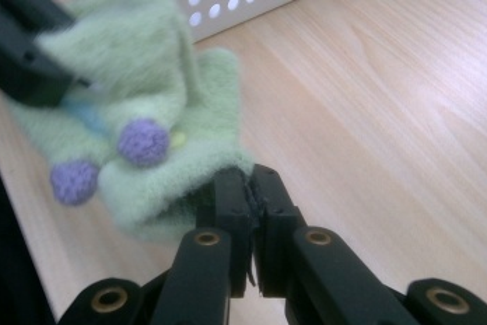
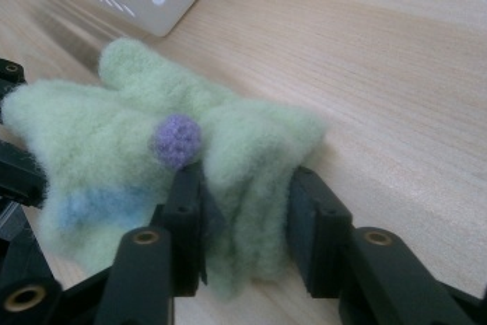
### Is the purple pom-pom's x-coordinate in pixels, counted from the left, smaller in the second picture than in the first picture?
no

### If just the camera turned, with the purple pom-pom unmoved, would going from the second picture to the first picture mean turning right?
yes

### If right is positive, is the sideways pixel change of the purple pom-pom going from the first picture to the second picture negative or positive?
positive

